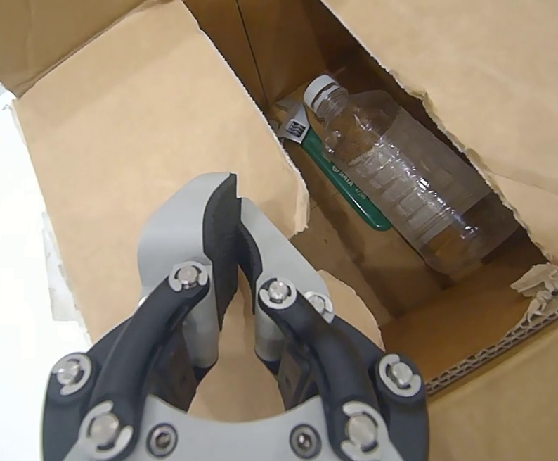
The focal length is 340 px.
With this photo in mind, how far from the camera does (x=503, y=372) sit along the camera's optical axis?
4.90 inches

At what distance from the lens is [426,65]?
149 mm

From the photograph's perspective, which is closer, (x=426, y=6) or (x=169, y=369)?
(x=169, y=369)

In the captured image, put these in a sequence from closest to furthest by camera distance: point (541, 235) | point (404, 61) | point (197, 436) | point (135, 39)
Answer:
point (197, 436) < point (541, 235) < point (404, 61) < point (135, 39)

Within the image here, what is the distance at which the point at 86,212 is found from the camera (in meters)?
0.16

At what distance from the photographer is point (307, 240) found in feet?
1.00

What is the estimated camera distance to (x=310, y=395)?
7.7 cm

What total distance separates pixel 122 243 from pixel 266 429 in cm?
11.8

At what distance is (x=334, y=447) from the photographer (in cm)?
6.5

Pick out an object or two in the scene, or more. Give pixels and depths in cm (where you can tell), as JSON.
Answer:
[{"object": "white cap", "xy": [321, 88], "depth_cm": 27.6}, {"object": "wrench", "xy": [353, 190], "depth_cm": 29.5}, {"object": "small black-and-white code sticker", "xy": [296, 130], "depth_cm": 31.1}, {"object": "clear plastic bottle", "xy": [405, 181]}]

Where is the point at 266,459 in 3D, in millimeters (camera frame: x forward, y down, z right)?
(64, 42, -2)

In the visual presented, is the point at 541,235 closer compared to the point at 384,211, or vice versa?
the point at 541,235

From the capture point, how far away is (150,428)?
0.211 ft

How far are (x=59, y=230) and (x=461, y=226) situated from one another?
0.25 metres

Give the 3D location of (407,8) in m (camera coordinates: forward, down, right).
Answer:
(0.158, -0.106, 0.062)

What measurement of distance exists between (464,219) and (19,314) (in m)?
0.41

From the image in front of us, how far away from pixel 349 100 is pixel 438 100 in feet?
0.44

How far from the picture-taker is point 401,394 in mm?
73
